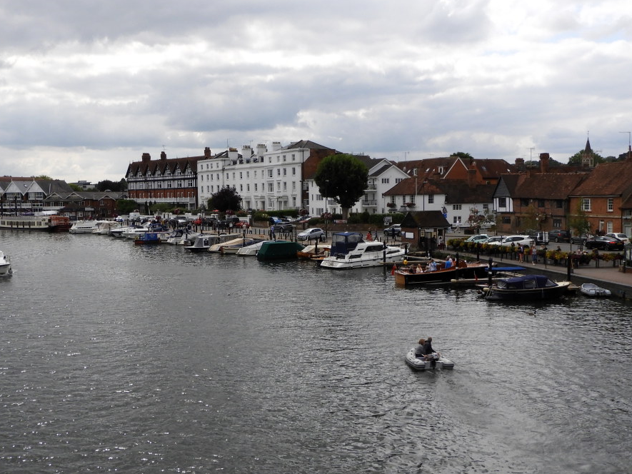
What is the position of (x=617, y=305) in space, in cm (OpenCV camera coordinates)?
(1836, 422, 4182)

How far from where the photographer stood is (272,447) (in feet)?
66.4

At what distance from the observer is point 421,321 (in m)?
38.0

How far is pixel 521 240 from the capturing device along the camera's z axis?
64.9m

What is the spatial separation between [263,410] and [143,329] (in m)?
15.3

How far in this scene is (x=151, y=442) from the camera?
67.5 feet

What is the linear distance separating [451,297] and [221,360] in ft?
70.6

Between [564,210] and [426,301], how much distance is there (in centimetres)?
4058

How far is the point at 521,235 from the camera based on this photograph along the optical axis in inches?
2608

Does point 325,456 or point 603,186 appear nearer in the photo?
point 325,456

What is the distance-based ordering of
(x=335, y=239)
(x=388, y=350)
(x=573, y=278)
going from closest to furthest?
(x=388, y=350)
(x=573, y=278)
(x=335, y=239)

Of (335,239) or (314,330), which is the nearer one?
(314,330)

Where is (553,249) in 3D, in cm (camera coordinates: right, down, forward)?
(2173, 117, 6291)

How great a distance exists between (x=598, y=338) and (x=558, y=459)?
16011 millimetres

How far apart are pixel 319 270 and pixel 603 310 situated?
27.8m

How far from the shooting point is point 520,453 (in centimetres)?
1960

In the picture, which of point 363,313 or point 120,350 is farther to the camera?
point 363,313

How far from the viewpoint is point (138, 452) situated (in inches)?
779

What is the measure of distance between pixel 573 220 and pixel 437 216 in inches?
587

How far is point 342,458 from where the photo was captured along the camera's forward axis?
1939 centimetres

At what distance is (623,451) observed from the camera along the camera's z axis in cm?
1968

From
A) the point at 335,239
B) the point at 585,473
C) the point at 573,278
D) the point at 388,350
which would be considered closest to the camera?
the point at 585,473

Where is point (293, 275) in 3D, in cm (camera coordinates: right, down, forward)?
(-200, 341, 5949)
